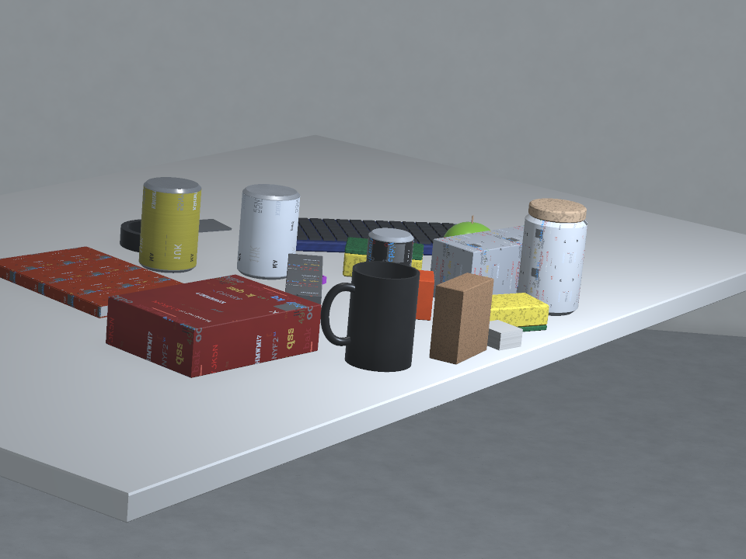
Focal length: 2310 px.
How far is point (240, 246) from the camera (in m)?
2.956
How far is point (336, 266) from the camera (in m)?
3.041
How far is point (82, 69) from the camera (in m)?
5.997
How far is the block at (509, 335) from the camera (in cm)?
294.0
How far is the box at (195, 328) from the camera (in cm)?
262.9
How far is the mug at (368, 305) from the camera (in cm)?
275.9
